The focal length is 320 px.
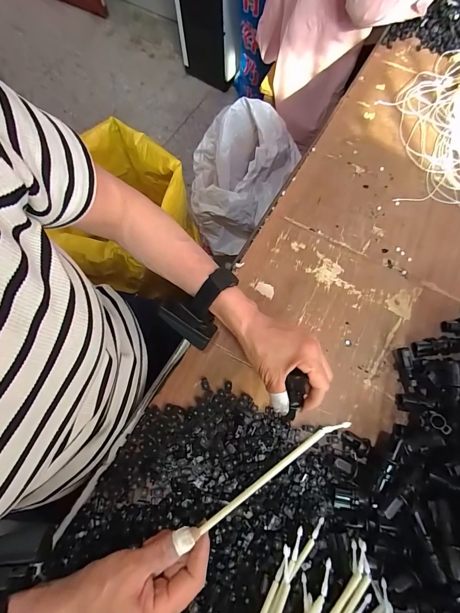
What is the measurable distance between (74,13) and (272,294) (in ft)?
6.692

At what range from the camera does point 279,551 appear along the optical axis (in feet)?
1.148

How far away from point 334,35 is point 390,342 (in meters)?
0.679

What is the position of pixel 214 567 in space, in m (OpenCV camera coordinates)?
(-0.017, 0.281, 0.345)

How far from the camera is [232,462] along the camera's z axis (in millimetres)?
388

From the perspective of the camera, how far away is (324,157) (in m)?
0.542

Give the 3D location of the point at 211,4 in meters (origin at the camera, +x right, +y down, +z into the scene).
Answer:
(-0.067, -1.117, 1.184)

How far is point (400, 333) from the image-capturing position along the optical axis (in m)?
0.450

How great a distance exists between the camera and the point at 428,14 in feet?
2.025

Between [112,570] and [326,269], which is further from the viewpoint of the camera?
[326,269]

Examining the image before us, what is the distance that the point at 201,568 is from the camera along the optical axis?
0.270m

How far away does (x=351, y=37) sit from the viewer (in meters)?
0.681

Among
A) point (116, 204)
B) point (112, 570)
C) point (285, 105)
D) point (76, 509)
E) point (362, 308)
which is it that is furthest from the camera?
point (285, 105)

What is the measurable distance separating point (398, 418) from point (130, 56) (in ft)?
6.243

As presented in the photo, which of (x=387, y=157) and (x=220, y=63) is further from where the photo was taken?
(x=220, y=63)

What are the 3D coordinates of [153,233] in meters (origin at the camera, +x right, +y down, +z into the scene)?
(-0.083, -0.079, 0.348)

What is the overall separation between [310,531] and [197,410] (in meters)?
0.187

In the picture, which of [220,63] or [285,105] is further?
[220,63]

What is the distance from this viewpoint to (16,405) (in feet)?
0.714

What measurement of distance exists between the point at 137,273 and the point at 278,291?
0.308 meters

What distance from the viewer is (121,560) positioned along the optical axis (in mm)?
262

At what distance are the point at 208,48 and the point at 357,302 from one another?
1426mm

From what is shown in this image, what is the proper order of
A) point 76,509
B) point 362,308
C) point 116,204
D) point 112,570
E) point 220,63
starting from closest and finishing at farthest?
point 112,570, point 116,204, point 76,509, point 362,308, point 220,63
